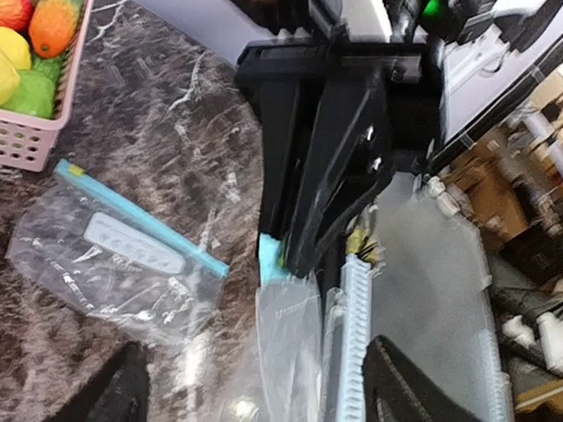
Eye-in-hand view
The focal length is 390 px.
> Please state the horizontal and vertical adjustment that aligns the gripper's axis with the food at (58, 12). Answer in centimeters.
left: 20.0, then up: 7.9
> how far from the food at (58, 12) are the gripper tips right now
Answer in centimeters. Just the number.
38.2
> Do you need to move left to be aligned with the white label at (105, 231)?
Yes
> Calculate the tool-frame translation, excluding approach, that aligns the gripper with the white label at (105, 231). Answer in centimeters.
left: 12.6, then down: 10.0
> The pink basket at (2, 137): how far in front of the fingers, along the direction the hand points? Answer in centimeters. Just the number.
20.3
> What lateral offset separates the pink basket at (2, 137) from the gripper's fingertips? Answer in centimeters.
left: 21.2
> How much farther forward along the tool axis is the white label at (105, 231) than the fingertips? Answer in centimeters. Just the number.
19.7
